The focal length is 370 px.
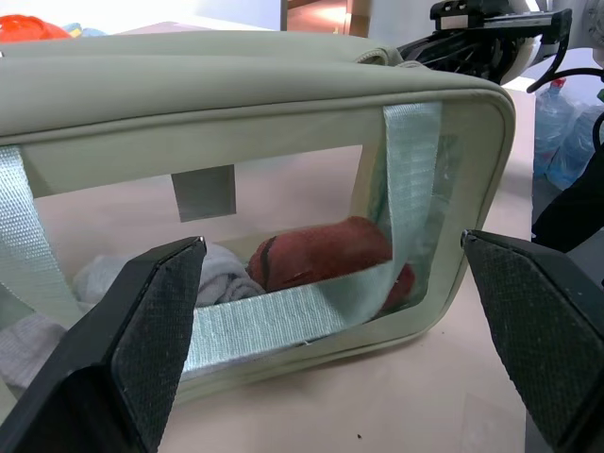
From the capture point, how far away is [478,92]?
14.3cm

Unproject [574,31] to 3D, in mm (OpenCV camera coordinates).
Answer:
(198, -142, 269)

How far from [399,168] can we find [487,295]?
68mm

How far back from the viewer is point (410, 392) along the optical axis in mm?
203

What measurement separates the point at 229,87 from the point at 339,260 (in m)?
0.10

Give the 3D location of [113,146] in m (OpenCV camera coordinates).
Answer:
(-0.056, -0.024, 0.109)

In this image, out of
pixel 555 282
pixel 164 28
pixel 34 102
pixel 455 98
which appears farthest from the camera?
pixel 164 28

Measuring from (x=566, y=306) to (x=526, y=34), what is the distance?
0.21m

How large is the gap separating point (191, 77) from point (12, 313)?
10.8 centimetres

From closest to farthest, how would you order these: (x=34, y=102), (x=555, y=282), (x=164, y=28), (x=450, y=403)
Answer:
(x=555, y=282) < (x=34, y=102) < (x=450, y=403) < (x=164, y=28)

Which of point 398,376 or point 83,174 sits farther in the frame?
point 398,376

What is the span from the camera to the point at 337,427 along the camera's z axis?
186mm

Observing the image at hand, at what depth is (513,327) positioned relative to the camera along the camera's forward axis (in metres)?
0.08

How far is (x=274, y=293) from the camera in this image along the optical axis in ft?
0.55

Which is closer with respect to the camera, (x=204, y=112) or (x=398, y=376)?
(x=204, y=112)

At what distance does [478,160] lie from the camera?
0.541 feet

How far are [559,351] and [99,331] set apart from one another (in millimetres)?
80

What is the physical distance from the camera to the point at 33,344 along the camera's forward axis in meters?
0.14

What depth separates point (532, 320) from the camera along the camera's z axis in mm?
73

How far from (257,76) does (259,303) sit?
9.4 cm

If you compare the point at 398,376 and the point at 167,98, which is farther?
the point at 398,376

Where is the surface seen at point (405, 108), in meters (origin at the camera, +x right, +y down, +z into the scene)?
(0.037, -0.042, 0.133)

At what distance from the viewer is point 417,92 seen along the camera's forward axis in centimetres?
13.2
